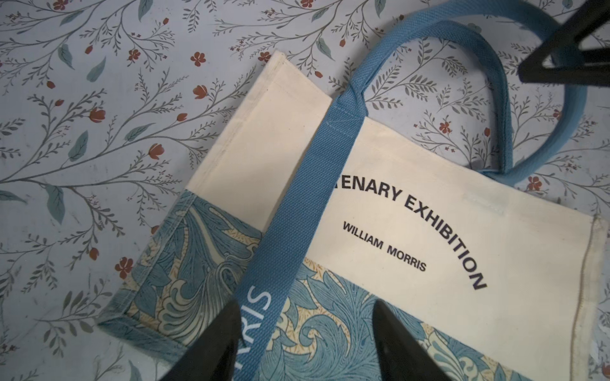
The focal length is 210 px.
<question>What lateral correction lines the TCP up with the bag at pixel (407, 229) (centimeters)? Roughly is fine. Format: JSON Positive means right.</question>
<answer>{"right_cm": 9}</answer>
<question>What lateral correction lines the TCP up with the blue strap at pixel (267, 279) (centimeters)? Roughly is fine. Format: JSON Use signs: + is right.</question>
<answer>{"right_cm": -3}</answer>
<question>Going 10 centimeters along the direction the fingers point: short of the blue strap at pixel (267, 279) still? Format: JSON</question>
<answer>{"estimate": false}</answer>
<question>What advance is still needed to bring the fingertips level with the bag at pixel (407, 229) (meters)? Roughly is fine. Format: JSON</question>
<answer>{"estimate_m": 0.09}</answer>
